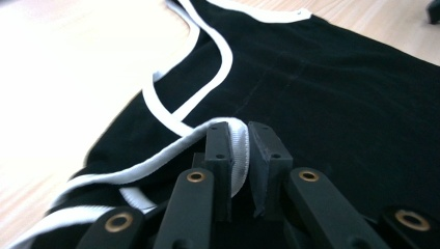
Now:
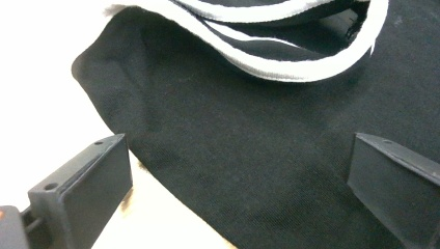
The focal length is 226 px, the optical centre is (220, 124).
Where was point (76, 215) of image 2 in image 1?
on the gripper
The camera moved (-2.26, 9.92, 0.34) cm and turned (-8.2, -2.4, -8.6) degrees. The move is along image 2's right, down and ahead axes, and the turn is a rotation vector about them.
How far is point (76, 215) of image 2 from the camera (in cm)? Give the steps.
Same point in image 1: it moves with the camera, so can't triangulate
Depth ~ 5.8 cm
